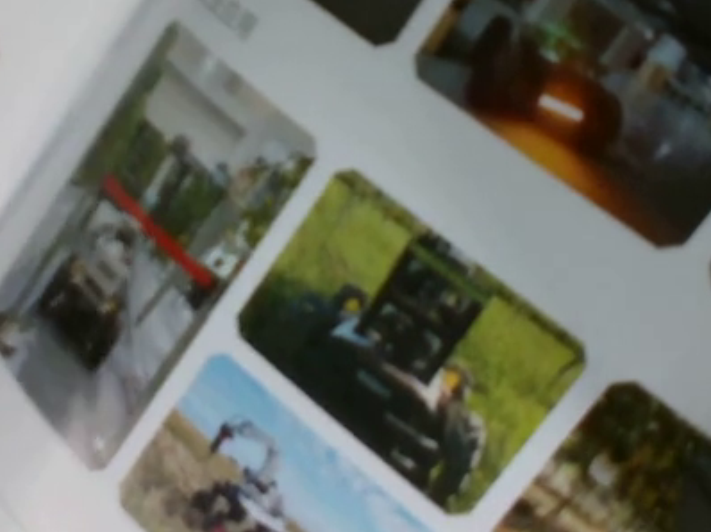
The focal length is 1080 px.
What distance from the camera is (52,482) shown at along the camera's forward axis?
6.22 inches

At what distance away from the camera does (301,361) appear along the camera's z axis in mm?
139

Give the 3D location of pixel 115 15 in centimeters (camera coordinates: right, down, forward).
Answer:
(-4.0, -4.2, 18.0)

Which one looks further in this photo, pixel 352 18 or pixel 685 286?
pixel 352 18

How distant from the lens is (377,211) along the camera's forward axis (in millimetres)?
136

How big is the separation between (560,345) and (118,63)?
8.5 cm

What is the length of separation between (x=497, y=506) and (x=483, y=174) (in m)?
0.039

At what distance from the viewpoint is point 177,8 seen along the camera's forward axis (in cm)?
16.2

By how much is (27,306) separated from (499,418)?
0.265 feet

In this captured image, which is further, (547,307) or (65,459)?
(65,459)

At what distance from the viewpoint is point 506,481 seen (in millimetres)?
128

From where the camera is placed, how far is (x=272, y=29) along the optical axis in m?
0.150

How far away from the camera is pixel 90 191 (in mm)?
165

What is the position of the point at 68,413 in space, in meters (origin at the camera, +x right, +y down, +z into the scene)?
(-0.042, 0.022, 0.159)

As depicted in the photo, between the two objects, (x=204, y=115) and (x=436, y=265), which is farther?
(x=204, y=115)

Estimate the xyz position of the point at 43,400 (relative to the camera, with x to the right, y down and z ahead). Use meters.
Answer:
(-0.047, 0.020, 0.162)

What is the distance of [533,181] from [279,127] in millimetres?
37

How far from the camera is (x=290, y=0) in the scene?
149mm

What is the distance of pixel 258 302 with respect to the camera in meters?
0.143

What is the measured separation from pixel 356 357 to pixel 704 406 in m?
0.041
